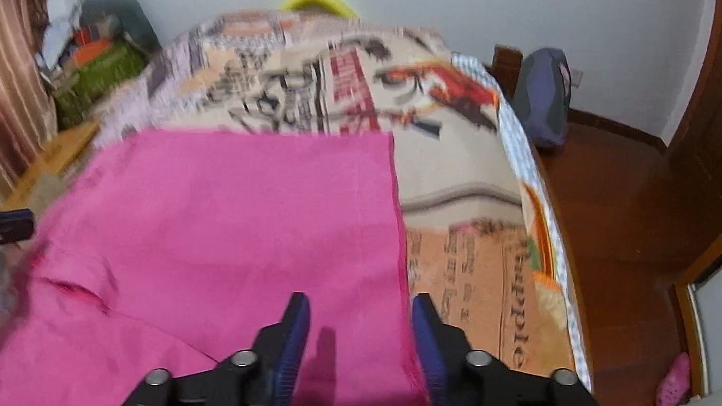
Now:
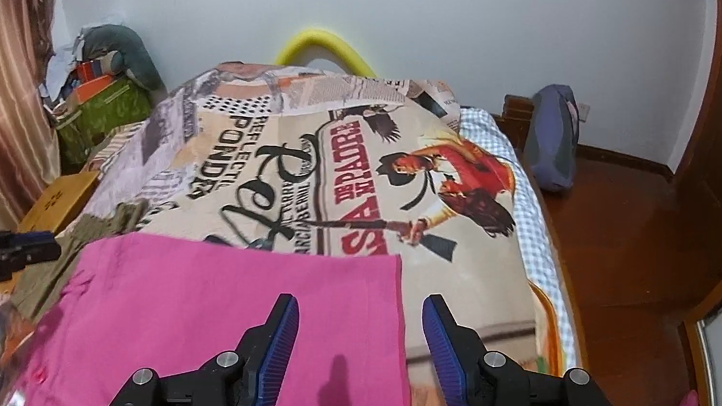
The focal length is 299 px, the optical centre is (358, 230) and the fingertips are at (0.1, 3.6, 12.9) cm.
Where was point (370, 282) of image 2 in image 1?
[365, 153]
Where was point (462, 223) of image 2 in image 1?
[448, 114]
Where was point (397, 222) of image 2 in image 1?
[390, 113]
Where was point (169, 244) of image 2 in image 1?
[178, 136]
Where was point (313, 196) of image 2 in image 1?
[314, 100]
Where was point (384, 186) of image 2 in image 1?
[378, 90]
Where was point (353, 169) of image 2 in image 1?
[350, 81]
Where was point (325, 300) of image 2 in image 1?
[324, 164]
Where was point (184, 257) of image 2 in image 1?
[192, 144]
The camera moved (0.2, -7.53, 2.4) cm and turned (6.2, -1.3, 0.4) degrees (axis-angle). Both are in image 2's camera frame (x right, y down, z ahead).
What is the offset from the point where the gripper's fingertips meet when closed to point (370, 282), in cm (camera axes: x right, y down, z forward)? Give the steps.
Same point in image 1: (365, 153)
Lens distortion: small
With the camera's turn undone = (365, 153) rotated by (-6.2, 1.3, -0.4) degrees = (371, 187)
Disparity in y = 187 − 282 = -95 px
Pixels from centre = 187 − 230 = -43 px
Depth = (focal length × move down − pixels from centre × move ahead) ÷ disparity = (299 × (-7.53) − (-43) × 2.4) ÷ (-95) = (-2251.47 − (-103.2)) ÷ (-95) = -2148.27 ÷ (-95) = 22.6 cm
Right of the camera = (x − centre x) × depth ÷ focal length = (370 − 358) × 22.6 ÷ 299 = 0.9 cm
Down from the camera = (y − centre y) × depth ÷ focal length = (282 − 230) × 22.6 ÷ 299 = 3.9 cm
From the fingertips = (right, down, depth) − fingertips = (0.9, 3.9, 22.6) − (0.1, 3.6, 12.9) = (0.8, 0.3, 9.7) cm
Between the fingers? no
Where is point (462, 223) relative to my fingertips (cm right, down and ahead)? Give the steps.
Same point in image 1: (448, 114)
Lens distortion: too large to triangulate
Depth ≈ 24.3 cm
Right of the camera ≈ 8.8 cm
Down from the camera ≈ -0.5 cm
From the fingertips = (right, down, depth) − fingertips = (8.8, -0.5, 24.3) − (0.1, 3.6, 12.9) = (8.7, -4.1, 11.4) cm
Between the fingers? no
